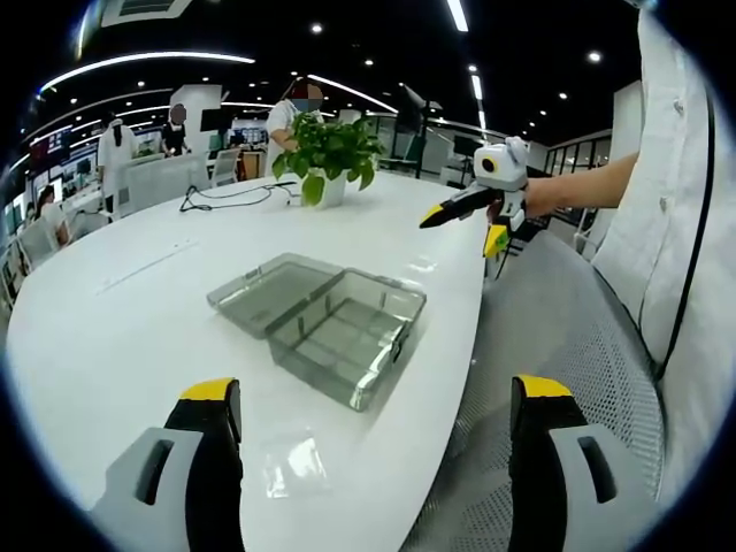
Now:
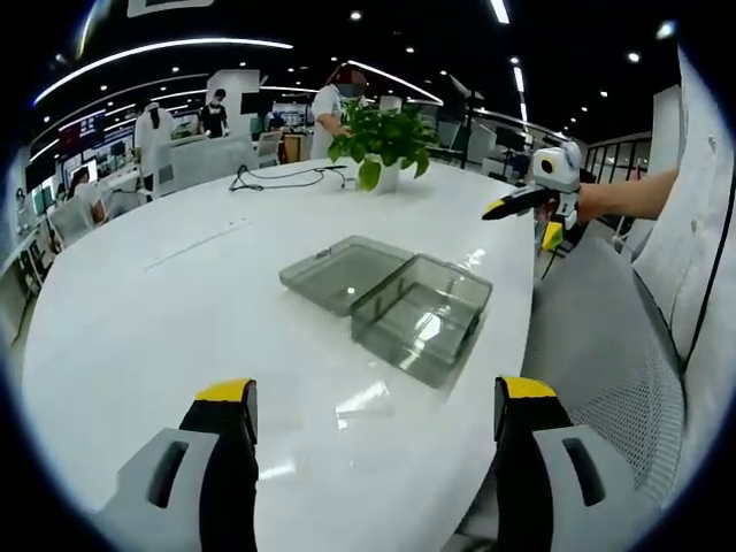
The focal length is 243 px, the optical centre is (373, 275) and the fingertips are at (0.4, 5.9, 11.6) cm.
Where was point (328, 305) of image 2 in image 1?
[248, 328]
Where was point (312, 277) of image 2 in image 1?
[240, 299]
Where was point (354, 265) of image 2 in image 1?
[284, 283]
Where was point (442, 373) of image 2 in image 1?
[367, 395]
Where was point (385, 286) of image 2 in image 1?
[307, 305]
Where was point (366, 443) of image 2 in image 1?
[291, 471]
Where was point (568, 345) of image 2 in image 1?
[522, 354]
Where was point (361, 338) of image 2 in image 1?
[283, 361]
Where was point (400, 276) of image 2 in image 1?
[326, 293]
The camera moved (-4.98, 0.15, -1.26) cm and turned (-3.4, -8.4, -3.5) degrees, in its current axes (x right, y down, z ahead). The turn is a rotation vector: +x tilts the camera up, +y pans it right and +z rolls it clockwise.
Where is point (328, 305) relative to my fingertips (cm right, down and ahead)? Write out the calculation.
Same point in image 1: (248, 328)
Lens distortion: too large to triangulate
Depth: about 25.8 cm
Right of the camera = (x - centre x) * depth / focal length = (328 - 373) * 25.8 / 243 = -4.8 cm
Down from the camera = (y - centre y) * depth / focal length = (305 - 275) * 25.8 / 243 = 3.2 cm
From the fingertips = (right, down, depth) - fingertips = (-4.8, 3.2, 25.8) - (0.4, 5.9, 11.6) = (-5.2, -2.7, 14.2) cm
Is that point where the fingertips would close? no
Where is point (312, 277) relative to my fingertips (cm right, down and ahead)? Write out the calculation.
Same point in image 1: (240, 299)
Lens distortion: too large to triangulate
Depth: about 30.8 cm
Right of the camera: about -7.9 cm
Down from the camera: about 0.4 cm
From the fingertips = (right, down, depth) - fingertips = (-7.9, 0.4, 30.8) - (0.4, 5.9, 11.6) = (-8.3, -5.5, 19.2) cm
Is that point where the fingertips would close? no
